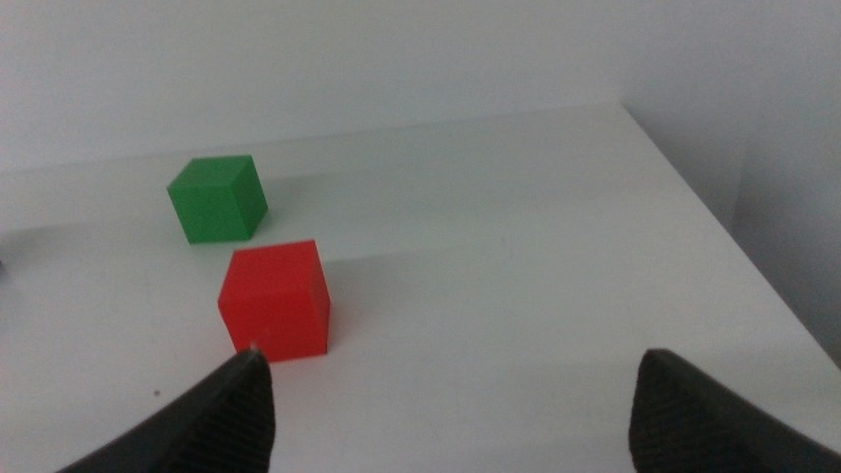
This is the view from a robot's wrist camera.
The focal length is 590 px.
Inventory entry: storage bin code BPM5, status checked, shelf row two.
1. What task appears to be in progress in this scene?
A gripper appears to be positioned to pick up or arrange coloured cubes.
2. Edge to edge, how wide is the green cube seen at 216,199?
Best guess: 0.072 metres.
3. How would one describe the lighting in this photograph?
The lighting is dim and soft, giving the pale surfaces a grey appearance.
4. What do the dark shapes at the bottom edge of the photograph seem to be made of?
They seem to be made of black plastic or rubber.
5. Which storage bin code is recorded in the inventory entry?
The recorded storage bin code is BPM5.
